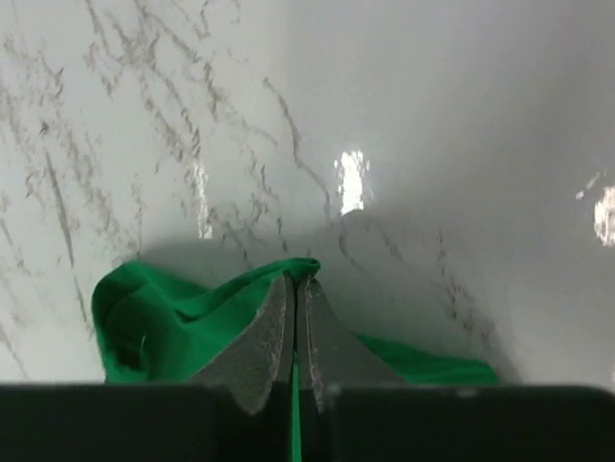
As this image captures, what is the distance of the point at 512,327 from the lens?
155mm

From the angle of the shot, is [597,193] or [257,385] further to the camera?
[597,193]

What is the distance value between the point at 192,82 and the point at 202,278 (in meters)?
0.074

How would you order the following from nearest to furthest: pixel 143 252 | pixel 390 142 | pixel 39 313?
pixel 390 142
pixel 143 252
pixel 39 313

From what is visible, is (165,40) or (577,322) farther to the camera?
(165,40)

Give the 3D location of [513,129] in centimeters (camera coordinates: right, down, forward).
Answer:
(5.6, -2.7, 13.8)

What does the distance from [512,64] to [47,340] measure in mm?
240

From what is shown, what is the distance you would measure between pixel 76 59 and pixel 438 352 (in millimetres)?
169

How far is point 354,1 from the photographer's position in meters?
0.144

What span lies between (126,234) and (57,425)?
0.611ft

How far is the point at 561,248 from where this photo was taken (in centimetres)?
14.2

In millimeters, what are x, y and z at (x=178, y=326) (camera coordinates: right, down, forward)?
(-51, 38, 204)

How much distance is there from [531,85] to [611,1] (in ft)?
0.082

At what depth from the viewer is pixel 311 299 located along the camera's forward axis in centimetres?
12.3

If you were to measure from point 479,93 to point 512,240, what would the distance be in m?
0.043

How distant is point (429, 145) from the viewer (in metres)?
0.148

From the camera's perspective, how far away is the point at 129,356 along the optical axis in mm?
213

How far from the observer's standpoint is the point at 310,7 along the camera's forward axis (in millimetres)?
150

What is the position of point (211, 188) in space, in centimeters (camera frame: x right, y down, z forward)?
(-3.4, -1.5, 18.4)

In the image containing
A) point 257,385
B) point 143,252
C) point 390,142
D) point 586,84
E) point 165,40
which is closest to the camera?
point 257,385

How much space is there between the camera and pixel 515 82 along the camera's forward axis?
0.439ft

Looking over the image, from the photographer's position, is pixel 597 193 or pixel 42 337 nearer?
pixel 597 193

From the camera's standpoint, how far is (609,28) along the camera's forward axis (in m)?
0.122
